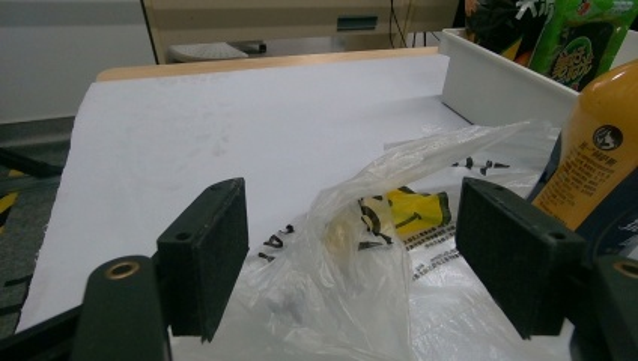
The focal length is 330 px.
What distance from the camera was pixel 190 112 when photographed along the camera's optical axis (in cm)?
34.6

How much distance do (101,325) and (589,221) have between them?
0.628ft

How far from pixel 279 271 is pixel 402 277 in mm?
71

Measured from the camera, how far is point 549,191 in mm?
168

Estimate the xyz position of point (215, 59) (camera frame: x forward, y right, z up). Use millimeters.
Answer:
(1807, -576, 674)

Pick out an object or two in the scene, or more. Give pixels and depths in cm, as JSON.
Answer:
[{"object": "bag", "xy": [354, 226], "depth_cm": 17.9}, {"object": "bottle", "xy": [601, 151], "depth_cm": 13.8}]

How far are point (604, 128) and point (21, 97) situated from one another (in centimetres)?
159.5

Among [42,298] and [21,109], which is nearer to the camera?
[42,298]

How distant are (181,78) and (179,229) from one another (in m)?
0.388

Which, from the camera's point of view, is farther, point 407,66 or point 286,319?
point 407,66

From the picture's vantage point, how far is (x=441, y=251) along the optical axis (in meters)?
0.223

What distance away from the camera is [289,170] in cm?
28.2

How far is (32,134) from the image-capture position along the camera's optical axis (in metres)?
1.216

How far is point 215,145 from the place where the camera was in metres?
0.303

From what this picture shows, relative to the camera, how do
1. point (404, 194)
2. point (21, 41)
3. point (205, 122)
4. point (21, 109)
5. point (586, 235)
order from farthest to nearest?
point (21, 109)
point (21, 41)
point (205, 122)
point (404, 194)
point (586, 235)

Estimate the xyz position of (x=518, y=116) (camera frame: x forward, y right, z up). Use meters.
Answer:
(0.308, 0.189, 0.061)

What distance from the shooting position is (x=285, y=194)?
0.847ft

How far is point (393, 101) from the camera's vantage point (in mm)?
400
